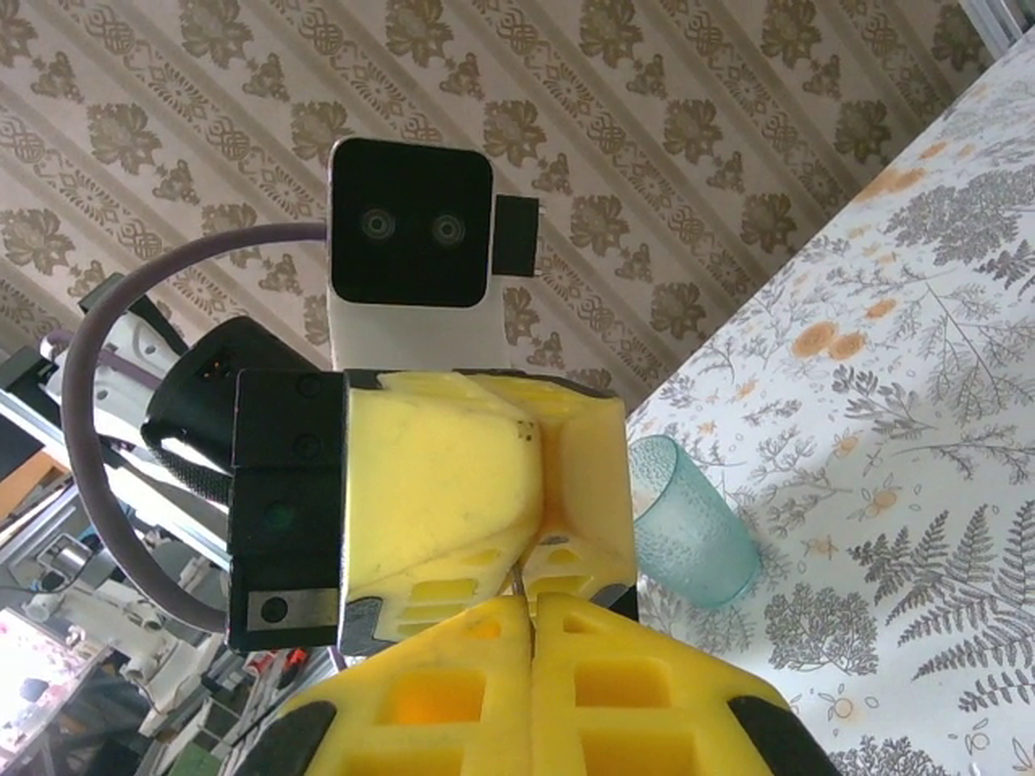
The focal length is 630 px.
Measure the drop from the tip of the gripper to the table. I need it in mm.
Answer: approx. 237 mm
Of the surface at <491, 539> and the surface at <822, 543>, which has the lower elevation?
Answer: the surface at <822, 543>
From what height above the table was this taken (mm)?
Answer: approx. 287 mm
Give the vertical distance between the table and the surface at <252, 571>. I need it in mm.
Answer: approx. 262 mm
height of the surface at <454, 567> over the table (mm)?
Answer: approx. 252 mm
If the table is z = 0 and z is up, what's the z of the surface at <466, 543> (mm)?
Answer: approx. 255 mm
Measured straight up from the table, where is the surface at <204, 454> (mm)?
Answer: approx. 289 mm
